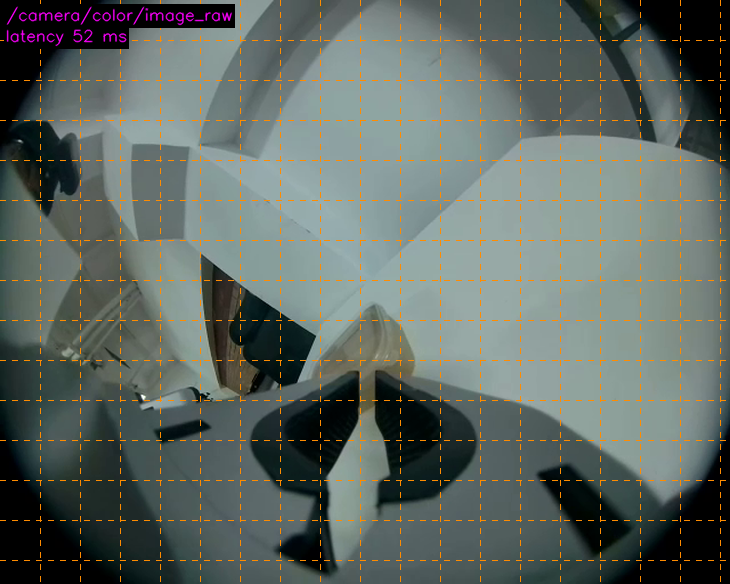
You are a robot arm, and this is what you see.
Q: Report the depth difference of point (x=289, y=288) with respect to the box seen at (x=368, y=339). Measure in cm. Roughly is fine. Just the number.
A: 38
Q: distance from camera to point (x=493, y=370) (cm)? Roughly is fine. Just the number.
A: 10
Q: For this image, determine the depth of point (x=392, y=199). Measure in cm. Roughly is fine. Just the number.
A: 50
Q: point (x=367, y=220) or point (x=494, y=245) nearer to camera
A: point (x=494, y=245)
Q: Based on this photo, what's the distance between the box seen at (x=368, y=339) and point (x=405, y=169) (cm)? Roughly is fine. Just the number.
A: 49
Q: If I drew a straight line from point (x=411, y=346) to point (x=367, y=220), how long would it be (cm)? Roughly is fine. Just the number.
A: 47
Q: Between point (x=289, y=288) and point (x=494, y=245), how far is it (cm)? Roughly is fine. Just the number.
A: 58
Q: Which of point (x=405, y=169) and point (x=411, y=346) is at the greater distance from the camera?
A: point (x=405, y=169)
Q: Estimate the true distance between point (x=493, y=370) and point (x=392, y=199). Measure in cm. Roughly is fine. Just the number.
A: 52
